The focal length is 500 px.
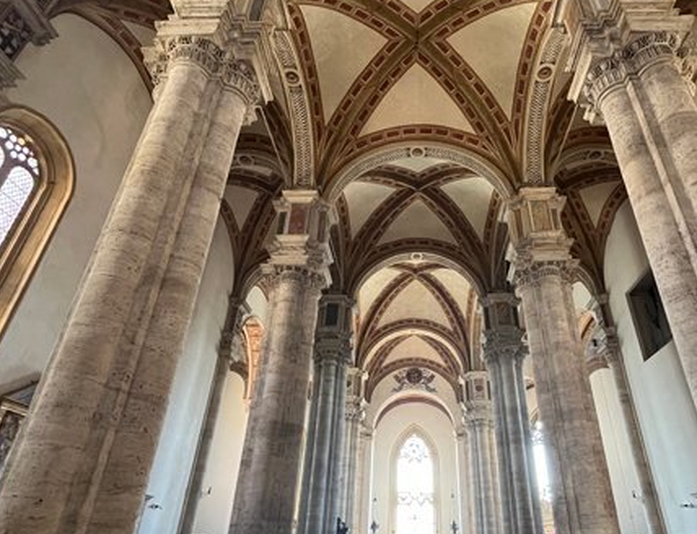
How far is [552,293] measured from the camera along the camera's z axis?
9632 mm

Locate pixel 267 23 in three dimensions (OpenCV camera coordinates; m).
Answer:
(-1.03, -3.27, 7.08)

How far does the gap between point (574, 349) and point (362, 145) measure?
23.0ft

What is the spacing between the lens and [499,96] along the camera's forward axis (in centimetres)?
1171

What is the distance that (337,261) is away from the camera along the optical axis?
16.5 metres

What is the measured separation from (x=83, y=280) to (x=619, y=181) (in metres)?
14.1

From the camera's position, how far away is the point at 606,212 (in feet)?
48.0

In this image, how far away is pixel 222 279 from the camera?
51.1 ft

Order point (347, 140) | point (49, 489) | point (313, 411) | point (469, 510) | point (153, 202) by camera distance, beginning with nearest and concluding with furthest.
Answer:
point (49, 489) < point (153, 202) < point (347, 140) < point (313, 411) < point (469, 510)

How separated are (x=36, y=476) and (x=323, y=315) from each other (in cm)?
1296

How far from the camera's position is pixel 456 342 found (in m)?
22.0

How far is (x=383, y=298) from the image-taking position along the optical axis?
21592 millimetres

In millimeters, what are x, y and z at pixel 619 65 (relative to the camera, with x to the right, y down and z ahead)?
(3291, -2439, 5753)

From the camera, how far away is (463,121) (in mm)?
12362

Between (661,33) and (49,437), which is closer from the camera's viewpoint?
(49,437)

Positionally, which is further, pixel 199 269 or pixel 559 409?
pixel 559 409

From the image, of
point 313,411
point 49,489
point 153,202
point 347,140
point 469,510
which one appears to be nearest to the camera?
point 49,489

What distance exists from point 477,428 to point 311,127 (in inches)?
547

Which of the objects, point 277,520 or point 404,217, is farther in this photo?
point 404,217

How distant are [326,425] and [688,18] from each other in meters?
12.9

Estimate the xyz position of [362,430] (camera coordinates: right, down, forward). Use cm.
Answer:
(79, 810, 2482)

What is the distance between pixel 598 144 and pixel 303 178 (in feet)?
24.7

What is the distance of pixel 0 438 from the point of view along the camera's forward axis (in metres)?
8.56
